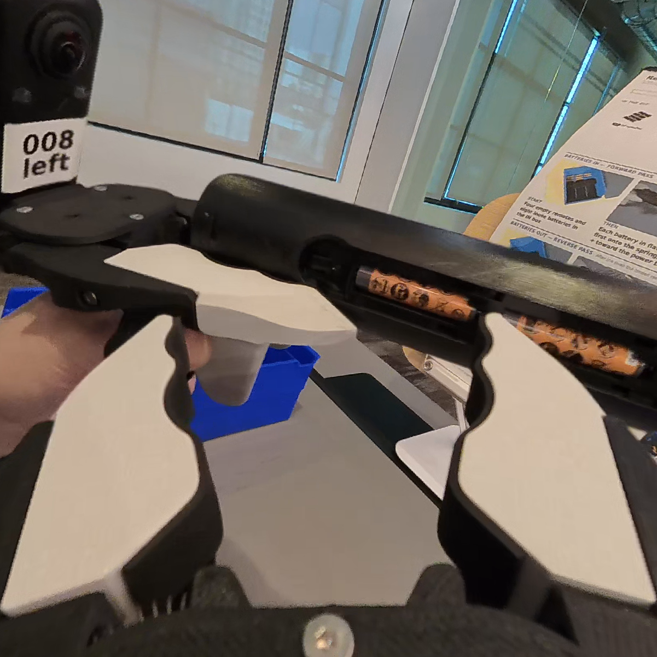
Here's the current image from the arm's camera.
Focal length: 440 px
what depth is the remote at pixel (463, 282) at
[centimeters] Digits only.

14.5

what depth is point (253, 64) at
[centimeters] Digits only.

289.2

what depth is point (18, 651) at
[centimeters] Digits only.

5.3

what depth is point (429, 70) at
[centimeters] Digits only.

314.5

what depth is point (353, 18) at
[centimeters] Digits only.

312.9

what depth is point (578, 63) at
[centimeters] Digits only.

477.0

